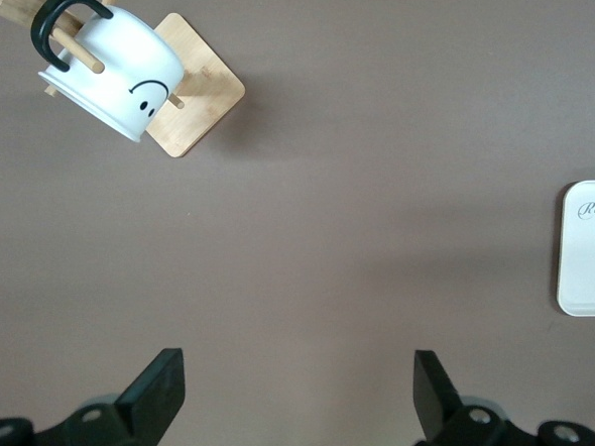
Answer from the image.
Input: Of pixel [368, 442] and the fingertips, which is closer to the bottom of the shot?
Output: Pixel [368, 442] is closer to the bottom edge than the fingertips.
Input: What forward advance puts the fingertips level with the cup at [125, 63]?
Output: Looks like 182 millimeters.
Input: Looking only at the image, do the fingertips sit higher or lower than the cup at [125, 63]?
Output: In the image, the fingertips appear lower than the cup at [125, 63].
